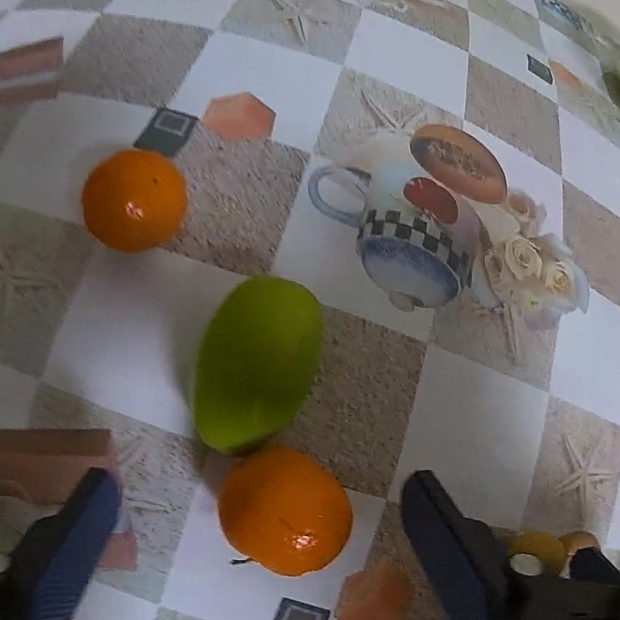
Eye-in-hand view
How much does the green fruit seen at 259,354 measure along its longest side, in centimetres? About 5.5 centimetres
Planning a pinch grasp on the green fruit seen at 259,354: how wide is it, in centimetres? About 3.5 centimetres
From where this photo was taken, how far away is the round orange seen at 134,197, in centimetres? About 13.3 centimetres
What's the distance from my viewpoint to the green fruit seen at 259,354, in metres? About 0.125 metres
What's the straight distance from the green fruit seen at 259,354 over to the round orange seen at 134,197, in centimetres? About 6.5 centimetres
